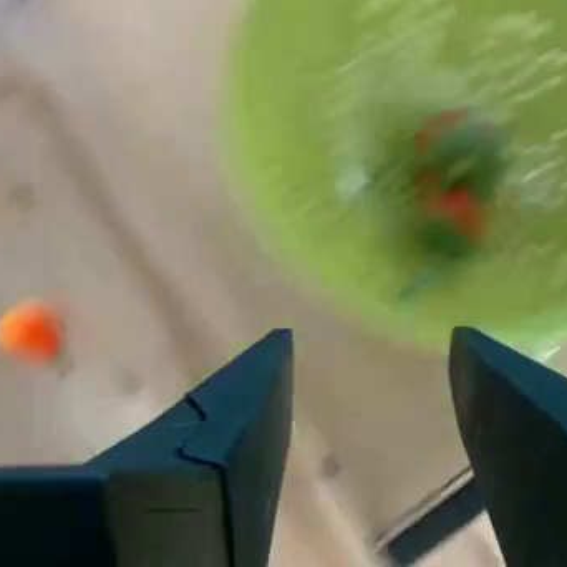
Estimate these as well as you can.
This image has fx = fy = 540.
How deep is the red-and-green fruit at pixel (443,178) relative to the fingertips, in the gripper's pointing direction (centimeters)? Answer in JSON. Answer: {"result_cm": 12.0}
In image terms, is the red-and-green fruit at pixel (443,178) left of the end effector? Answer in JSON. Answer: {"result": false}
